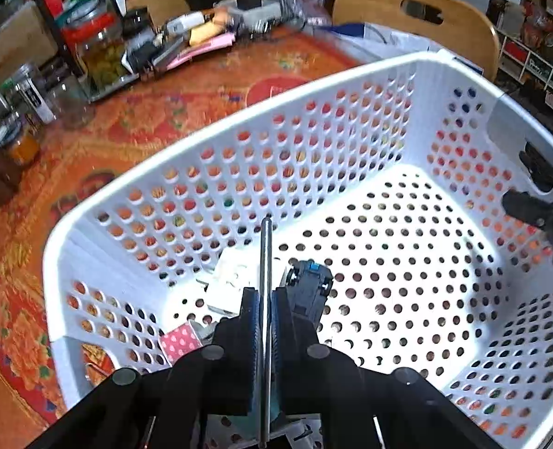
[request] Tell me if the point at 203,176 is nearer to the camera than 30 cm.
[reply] Yes.
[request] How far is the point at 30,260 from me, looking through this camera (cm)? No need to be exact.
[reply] 28 cm.
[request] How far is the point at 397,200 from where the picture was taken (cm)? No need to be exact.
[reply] 26 cm.
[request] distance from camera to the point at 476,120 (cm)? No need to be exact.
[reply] 18 cm.
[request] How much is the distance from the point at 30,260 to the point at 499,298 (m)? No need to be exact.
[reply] 0.55 m.
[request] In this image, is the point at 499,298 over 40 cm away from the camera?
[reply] No.
